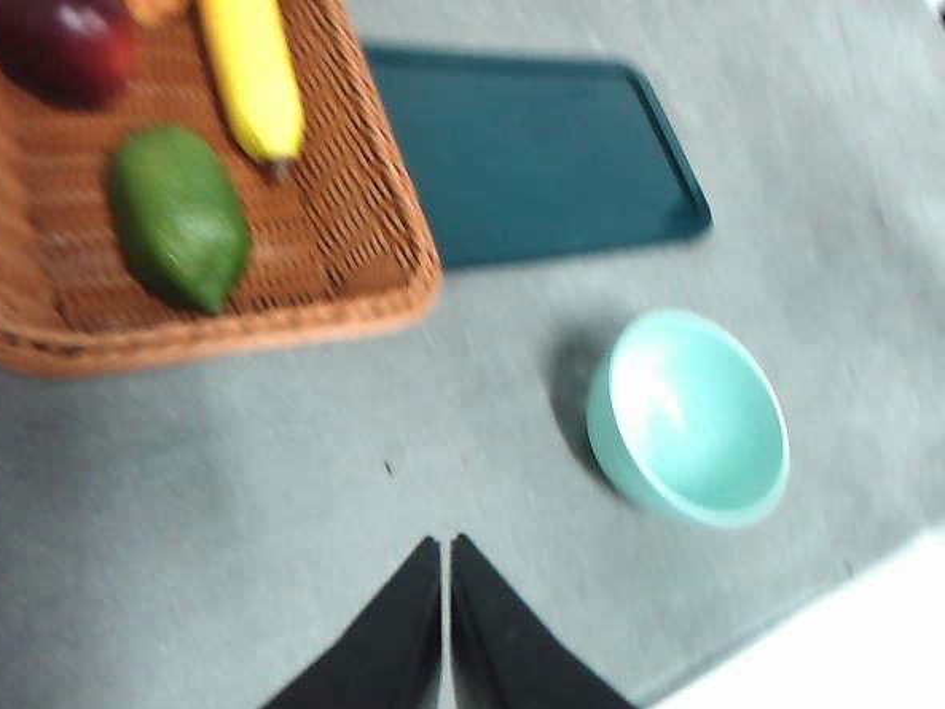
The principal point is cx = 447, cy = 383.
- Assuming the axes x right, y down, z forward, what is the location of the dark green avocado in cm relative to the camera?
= -11.2, -6.8, 30.1
